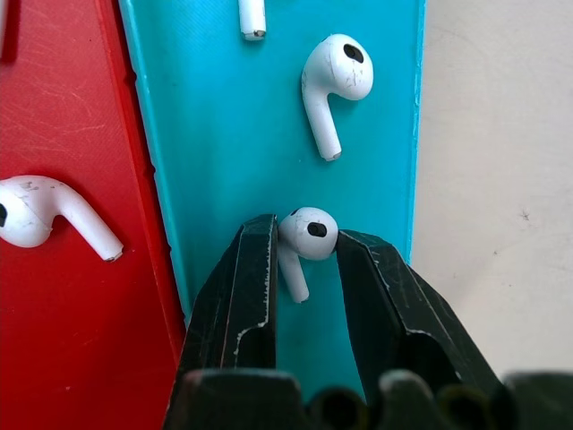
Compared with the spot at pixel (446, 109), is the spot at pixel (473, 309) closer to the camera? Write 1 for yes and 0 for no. 0
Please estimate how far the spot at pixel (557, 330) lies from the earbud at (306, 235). 14.1 centimeters
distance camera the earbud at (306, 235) 9.2 centimeters
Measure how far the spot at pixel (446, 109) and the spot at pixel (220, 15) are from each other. 7.2 centimeters
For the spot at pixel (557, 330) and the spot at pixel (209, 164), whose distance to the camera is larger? the spot at pixel (557, 330)
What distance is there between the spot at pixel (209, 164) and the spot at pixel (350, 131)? 4.0 centimeters
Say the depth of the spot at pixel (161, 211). 9.0 centimeters
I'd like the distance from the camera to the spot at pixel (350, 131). 10.0 centimeters
